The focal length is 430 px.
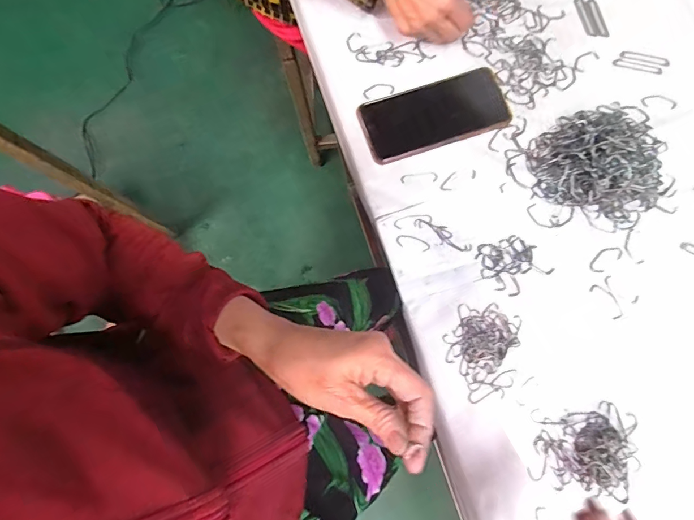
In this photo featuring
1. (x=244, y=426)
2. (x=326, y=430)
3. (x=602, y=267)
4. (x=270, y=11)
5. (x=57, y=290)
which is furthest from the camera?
(x=270, y=11)

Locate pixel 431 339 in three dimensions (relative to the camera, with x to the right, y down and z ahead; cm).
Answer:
(9.0, 8.3, 44.4)

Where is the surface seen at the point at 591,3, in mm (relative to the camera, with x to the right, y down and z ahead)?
(309, -324, 518)

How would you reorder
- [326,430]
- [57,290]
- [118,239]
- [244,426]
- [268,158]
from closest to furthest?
1. [57,290]
2. [118,239]
3. [244,426]
4. [326,430]
5. [268,158]

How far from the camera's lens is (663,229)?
44.6 cm

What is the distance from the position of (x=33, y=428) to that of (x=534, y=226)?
0.449 metres

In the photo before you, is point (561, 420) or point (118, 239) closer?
point (118, 239)

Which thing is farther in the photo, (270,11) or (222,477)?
(270,11)

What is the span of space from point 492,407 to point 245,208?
3.552ft

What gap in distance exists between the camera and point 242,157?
4.706 feet

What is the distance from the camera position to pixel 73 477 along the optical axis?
0.759 ft

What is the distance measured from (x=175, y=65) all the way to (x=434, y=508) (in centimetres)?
162.1

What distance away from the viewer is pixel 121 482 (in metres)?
0.245

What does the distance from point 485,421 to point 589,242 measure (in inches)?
8.84

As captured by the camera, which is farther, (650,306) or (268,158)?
(268,158)

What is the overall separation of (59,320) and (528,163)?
18.06 inches

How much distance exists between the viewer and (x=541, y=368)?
0.429 meters

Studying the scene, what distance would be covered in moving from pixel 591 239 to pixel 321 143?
907 millimetres

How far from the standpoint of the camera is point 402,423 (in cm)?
27.1

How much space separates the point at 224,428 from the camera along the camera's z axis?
1.274ft

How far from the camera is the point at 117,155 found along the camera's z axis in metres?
1.508

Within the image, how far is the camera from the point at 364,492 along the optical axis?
1.901ft

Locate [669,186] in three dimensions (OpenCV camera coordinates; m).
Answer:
(0.359, -0.082, 0.449)
